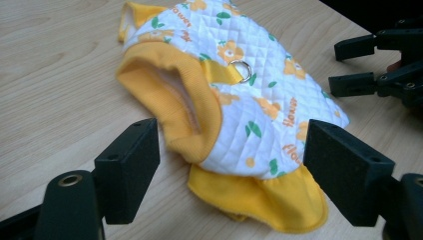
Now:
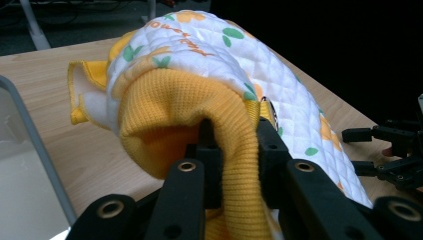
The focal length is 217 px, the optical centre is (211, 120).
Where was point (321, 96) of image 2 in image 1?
[313, 10]
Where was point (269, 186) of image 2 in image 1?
moved
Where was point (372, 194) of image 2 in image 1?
[368, 121]
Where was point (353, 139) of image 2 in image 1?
[349, 54]
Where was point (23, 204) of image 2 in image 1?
out of view
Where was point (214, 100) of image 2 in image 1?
moved
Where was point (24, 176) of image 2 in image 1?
out of view
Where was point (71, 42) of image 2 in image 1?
out of view
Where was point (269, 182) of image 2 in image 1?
moved
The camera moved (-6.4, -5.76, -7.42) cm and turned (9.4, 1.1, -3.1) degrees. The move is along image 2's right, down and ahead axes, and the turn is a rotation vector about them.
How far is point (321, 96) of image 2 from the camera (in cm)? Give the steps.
Same point in image 1: (313, 10)
Lens distortion: small
With the camera's turn undone = (313, 10) rotated by (-9.4, -1.1, 3.1) degrees = (306, 57)
Shift in y = 57 - 96 = -39 px
Pixels from centre = 57 - 120 = -63 px
Depth = (focal length · move down - pixels from centre · move ahead) / shift = (217 · (-5.76) - (-63) · (-7.42)) / (-39) = (-1249.92 - 467.46) / (-39) = -1717.38 / (-39) = 44.0 cm
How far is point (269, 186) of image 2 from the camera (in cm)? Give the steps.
Same point in image 1: it moved, so can't triangulate
Depth ≈ 7.6 cm
